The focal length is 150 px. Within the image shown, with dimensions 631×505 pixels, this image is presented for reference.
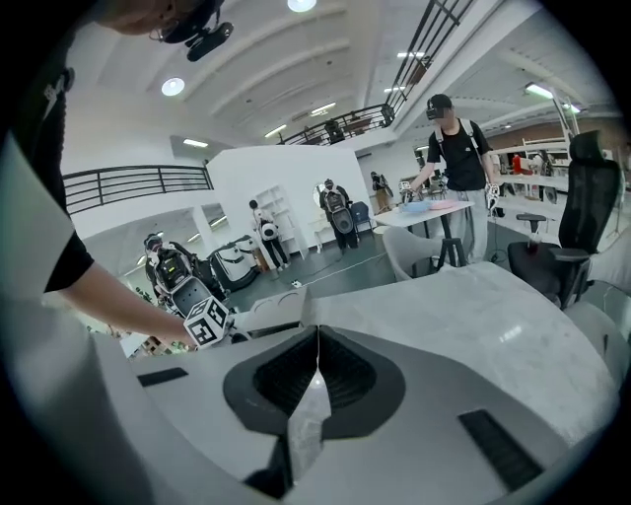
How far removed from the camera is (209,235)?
11.190 feet

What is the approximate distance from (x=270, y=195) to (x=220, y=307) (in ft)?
12.284

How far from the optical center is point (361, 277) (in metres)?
1.972

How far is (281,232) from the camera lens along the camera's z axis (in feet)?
12.590

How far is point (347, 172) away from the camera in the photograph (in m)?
3.260

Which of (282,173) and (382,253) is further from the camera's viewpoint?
(282,173)

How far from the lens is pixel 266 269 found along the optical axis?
378.9cm

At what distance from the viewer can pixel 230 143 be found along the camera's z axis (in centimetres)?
486.4

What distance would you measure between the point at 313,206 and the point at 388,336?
354.1 centimetres

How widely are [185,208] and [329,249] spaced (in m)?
3.756

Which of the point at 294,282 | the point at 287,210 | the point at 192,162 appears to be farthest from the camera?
the point at 192,162

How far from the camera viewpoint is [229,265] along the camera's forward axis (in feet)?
10.319

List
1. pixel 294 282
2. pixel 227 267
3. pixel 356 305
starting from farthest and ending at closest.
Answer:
pixel 227 267, pixel 294 282, pixel 356 305

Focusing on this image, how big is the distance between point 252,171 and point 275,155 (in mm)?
725

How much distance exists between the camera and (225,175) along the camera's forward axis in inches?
138.94

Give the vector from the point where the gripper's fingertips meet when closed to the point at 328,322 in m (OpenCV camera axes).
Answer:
(0.036, 0.156, 0.311)

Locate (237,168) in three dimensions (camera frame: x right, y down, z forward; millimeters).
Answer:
(-2216, -2267, 3437)

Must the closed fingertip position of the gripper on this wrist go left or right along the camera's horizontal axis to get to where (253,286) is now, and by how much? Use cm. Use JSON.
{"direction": "left", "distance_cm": 144.0}

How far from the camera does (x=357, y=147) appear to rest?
4.162 meters

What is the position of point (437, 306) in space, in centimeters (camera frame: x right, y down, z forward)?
(30.0, 13.8, 30.7)

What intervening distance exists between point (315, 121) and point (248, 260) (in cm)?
732.2

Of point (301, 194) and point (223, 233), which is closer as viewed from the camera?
point (301, 194)

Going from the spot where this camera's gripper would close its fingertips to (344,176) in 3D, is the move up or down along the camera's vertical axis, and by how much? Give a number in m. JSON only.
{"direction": "up", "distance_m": 1.852}

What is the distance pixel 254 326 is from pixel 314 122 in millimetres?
8745

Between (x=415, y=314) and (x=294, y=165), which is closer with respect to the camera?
(x=415, y=314)

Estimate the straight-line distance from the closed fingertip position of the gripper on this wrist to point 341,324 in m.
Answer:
0.330

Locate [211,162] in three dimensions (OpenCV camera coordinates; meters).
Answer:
(-3.181, -2.654, 3.460)
